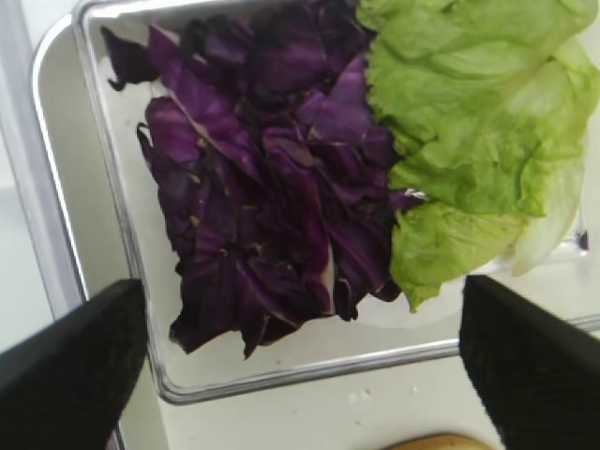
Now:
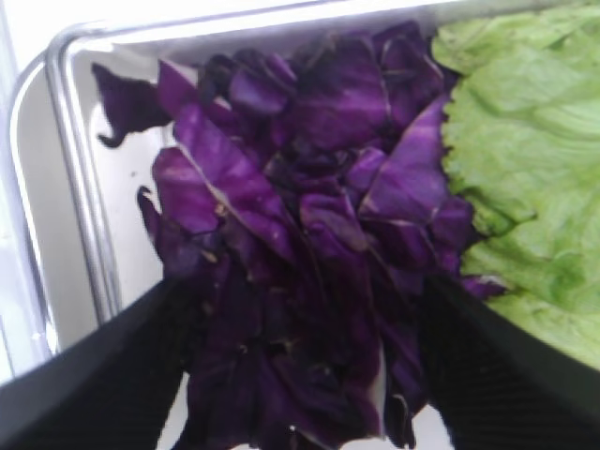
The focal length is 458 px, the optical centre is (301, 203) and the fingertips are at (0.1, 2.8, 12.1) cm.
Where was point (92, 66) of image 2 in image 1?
[101, 29]
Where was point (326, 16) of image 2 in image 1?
out of view
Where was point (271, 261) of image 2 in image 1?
[242, 180]
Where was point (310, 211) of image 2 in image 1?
[270, 139]
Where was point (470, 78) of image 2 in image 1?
[381, 33]
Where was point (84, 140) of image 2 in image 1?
[99, 83]
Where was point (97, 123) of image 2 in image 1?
[107, 70]
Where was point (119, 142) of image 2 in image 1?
[122, 86]
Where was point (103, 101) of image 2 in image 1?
[110, 57]
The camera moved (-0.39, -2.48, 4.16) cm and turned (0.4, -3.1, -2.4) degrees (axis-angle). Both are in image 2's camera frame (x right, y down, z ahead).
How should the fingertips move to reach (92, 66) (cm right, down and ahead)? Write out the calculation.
Match in image 1: (101, 29)
Lens distortion: small
Corrected for the turn = (101, 29) rotated by (-0.4, 3.1, 2.4) degrees = (137, 29)
Disparity in x = 137 - 92 = 45 px
Pixels from centre = 137 - 301 = -164 px
Depth = (focal length * move right - pixels from centre * move ahead) / disparity = (458 * (-0.39) - (-164) * 4.16) / 45 = (-178.62 - (-682.24)) / 45 = 503.62 / 45 = 11.2 cm
Right of the camera = (x - centre x) * depth / focal length = (92 - 301) * 11.2 / 458 = -5.1 cm
Down from the camera = (y - centre y) * depth / focal length = (66 - 203) * 11.2 / 458 = -3.4 cm
From the fingertips = (right, down, depth) - fingertips = (-5.1, -3.4, 11.2) - (0.1, 2.8, 12.1) = (-5.2, -6.2, -0.9) cm
Between the fingers? no
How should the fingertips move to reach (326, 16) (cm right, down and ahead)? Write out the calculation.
Match in image 1: out of view, so can't triangulate
Depth by eye ~ 10.9 cm
Right of the camera = (x - centre x) * depth / focal length = (326 - 301) * 10.9 / 458 = 0.6 cm
Down from the camera = (y - centre y) * depth / focal length = (16 - 203) * 10.9 / 458 = -4.5 cm
From the fingertips = (right, down, depth) - fingertips = (0.6, -4.5, 10.9) - (0.1, 2.8, 12.1) = (0.5, -7.3, -1.2) cm
Between the fingers? no
